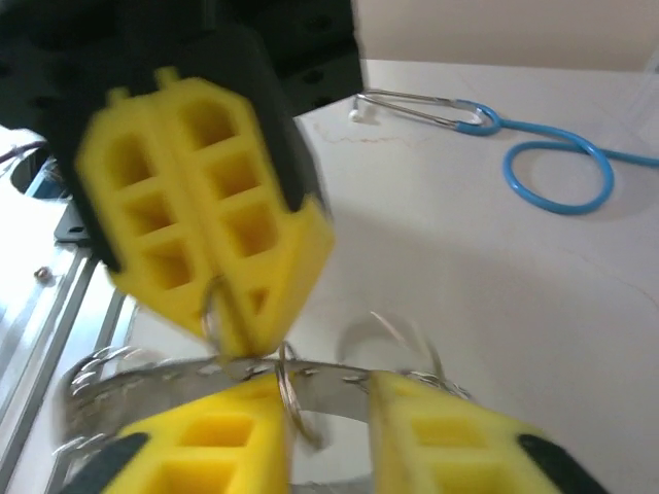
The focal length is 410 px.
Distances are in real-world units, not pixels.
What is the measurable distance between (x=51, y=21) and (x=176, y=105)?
0.034 metres

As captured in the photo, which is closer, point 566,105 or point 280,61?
point 280,61

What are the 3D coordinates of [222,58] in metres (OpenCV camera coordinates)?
(-0.021, -0.039, 0.083)

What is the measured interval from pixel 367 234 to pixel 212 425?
0.969ft

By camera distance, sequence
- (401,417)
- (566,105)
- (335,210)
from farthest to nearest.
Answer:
(566,105)
(335,210)
(401,417)

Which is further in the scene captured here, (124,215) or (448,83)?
(448,83)

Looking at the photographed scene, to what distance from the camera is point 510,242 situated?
36.3cm

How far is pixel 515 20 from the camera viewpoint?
59.0 centimetres

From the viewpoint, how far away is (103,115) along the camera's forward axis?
0.282ft

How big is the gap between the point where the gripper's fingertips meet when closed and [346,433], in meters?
0.175

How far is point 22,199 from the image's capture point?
35.7cm

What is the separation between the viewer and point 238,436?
0.236 ft

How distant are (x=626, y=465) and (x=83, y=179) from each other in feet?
1.060

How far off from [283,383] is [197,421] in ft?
0.063

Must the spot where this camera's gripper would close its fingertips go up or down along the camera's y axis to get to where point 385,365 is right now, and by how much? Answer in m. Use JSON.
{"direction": "down", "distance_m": 0.049}

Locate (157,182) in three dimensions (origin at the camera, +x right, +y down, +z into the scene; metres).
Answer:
(-0.037, -0.014, 0.086)

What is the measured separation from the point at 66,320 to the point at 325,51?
0.272 m

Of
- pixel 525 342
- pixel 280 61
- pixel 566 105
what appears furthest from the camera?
pixel 566 105

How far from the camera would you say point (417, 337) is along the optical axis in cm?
29.5

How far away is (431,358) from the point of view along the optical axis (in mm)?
285

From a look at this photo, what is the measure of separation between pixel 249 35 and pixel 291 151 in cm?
2.5

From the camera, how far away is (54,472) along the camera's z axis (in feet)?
0.738

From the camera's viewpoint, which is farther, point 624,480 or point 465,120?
point 465,120

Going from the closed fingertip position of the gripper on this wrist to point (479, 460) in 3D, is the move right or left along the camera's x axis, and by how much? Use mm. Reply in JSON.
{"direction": "right", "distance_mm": 21}

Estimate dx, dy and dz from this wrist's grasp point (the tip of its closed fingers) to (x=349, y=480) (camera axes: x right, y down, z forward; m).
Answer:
(0.011, 0.102, 0.139)

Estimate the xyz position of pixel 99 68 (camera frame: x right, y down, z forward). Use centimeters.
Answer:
(-5.0, -3.9, 8.7)

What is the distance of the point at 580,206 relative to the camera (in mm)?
391
